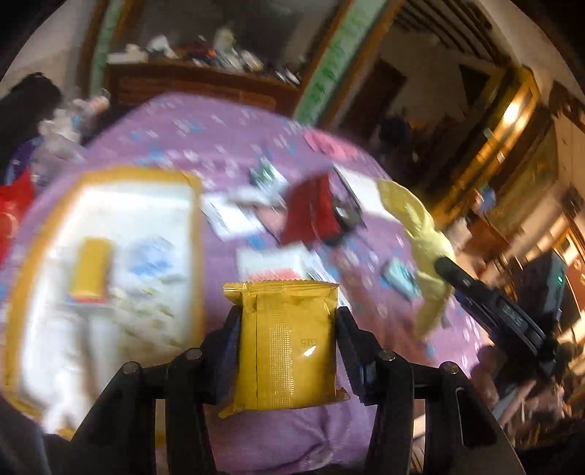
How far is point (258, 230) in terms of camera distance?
1.024ft

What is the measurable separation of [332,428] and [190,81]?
141.7 centimetres

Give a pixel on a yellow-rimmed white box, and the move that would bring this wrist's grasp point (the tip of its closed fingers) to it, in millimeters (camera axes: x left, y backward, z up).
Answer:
(109, 197), offset (249, -102, 111)

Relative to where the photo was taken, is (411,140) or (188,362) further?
(411,140)

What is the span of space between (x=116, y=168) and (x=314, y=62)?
126.4 cm

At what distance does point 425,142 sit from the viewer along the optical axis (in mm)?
2819

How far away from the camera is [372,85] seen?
3.387 metres

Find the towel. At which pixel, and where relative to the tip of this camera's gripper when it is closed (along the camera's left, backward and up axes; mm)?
[420,234], offset (-137, -74, 53)

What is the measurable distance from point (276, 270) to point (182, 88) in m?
1.252

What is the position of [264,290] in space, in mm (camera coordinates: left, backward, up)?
(13, -115, -20)

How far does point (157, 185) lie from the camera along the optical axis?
0.844ft

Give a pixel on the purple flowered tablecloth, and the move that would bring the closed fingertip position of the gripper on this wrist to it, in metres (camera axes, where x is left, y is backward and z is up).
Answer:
(226, 146), offset (0.135, -0.309, 0.265)

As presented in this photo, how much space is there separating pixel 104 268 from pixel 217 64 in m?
1.255

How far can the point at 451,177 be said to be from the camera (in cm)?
173.7

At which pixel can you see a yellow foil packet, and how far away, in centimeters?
(289, 347), 9.9 centimeters

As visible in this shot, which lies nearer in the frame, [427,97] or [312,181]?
[312,181]

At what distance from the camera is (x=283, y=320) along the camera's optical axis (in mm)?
106

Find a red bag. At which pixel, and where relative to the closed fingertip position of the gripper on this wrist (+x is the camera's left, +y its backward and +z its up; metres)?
(310,215), offset (-0.030, -0.165, 0.083)

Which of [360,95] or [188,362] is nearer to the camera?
[188,362]

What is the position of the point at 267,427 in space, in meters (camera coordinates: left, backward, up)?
(0.019, -0.150, -0.152)

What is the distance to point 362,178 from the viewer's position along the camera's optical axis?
24.26 inches

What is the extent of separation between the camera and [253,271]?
0.253m
